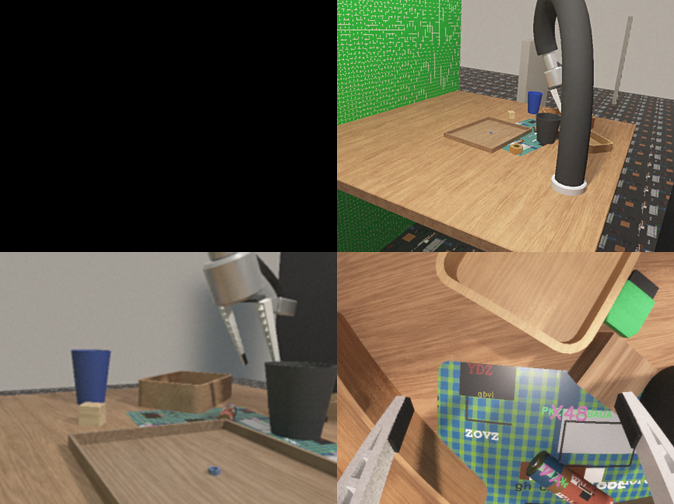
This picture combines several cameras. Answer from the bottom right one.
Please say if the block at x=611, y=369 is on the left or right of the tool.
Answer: Right
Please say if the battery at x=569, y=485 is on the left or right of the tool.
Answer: Right
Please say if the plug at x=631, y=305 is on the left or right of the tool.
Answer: Right
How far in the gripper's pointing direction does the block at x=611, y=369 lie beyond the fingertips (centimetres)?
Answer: 3.6 cm
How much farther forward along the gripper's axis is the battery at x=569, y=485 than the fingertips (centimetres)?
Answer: 1.3 cm
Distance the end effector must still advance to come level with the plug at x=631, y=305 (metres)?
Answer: 0.068 m
